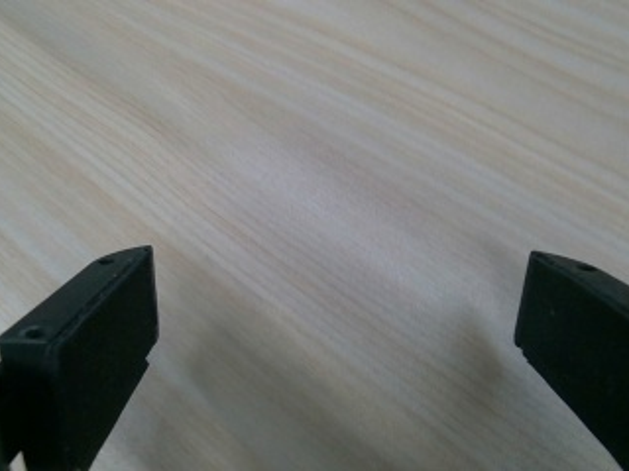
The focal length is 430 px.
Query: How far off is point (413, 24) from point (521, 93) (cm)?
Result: About 4.4 centimeters.
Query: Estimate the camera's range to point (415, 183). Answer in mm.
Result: I'd say 127 millimeters.
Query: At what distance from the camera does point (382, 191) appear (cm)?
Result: The camera is 12.5 centimeters from point (382, 191).
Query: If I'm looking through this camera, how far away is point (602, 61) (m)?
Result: Its depth is about 0.145 meters.
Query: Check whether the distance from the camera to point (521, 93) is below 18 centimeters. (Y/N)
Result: Y
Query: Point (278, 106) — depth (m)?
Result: It's 0.136 meters away.
